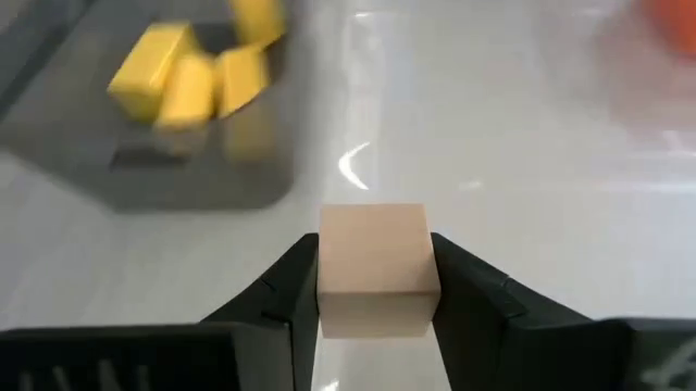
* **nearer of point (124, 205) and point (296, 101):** Point (124, 205)
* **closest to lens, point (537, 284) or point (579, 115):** Point (537, 284)
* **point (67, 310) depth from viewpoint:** 18.5 cm
